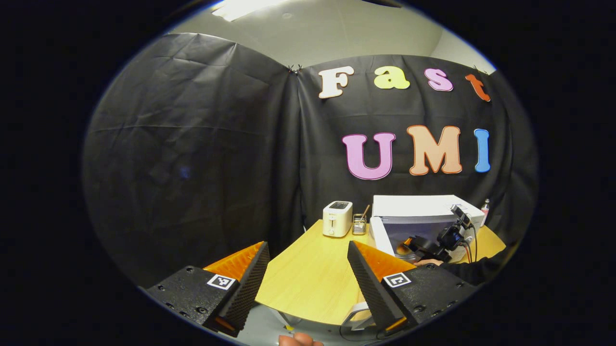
distance from the microwave seen at 423,205 to the spot at pixel 363,71 is roughly 104.4 cm
Along the camera's viewing axis, the microwave seen at 423,205 is 41.5 cm out.
Between the wooden table seen at 308,273 and the white toaster seen at 337,218, the more distant from the lens is the white toaster.
Judging by eye, the spot at pixel 250,105 is 68.6 cm from the camera.
